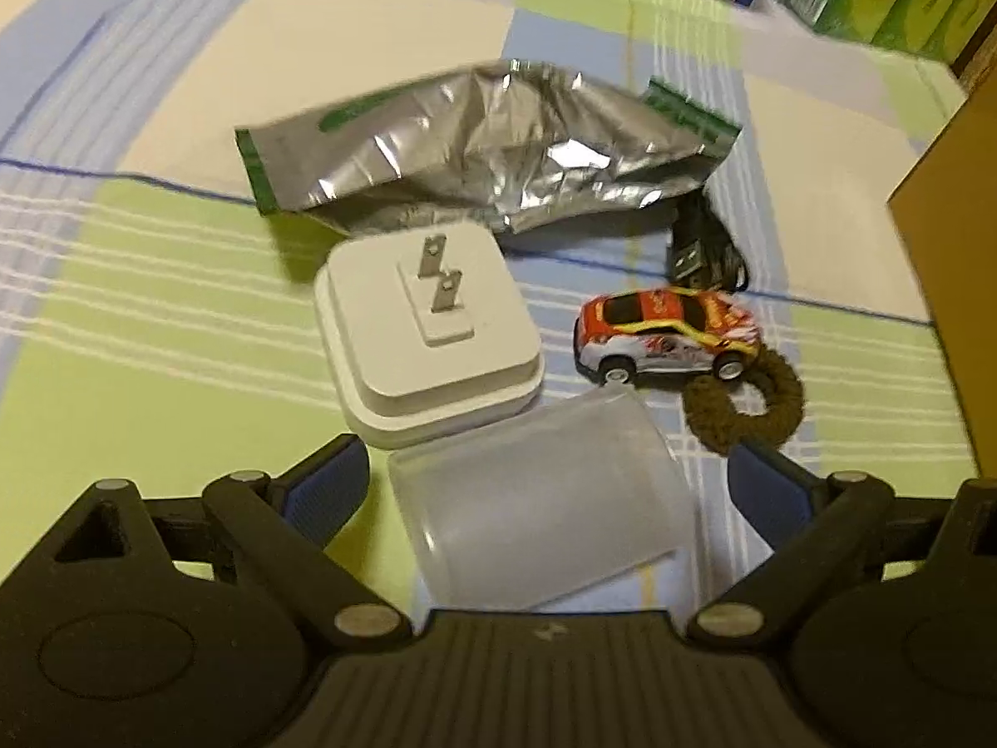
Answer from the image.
Scanning this photo from top to bottom, which of the crumpled silver foil pouch or the white square plug adapter do you reach last?
a. the crumpled silver foil pouch
b. the white square plug adapter
b

If the items were numbered upward starting from the bottom of the picture, which of the white square plug adapter or the crumpled silver foil pouch gets the smaller number?
a. the crumpled silver foil pouch
b. the white square plug adapter
b

